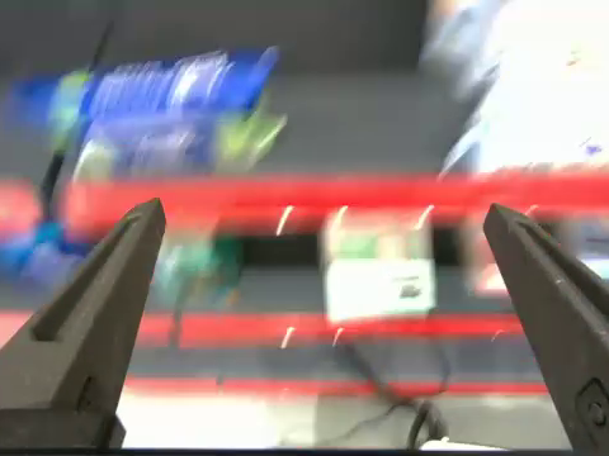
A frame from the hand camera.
lens-to-blue tissue pack at (165, 108) distance: 31 centimeters
the spot at (317, 272) vs the spot at (13, 374) nearer: the spot at (13, 374)
the blue tissue pack at (165, 108) ↔ the spot at (317, 272) distance: 47 centimeters
the spot at (258, 361) camera depth: 98 centimeters
